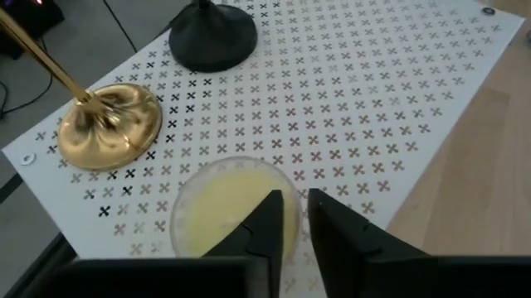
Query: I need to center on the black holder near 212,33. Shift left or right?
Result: Left
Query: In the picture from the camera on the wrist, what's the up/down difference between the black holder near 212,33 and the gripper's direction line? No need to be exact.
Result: 7cm up
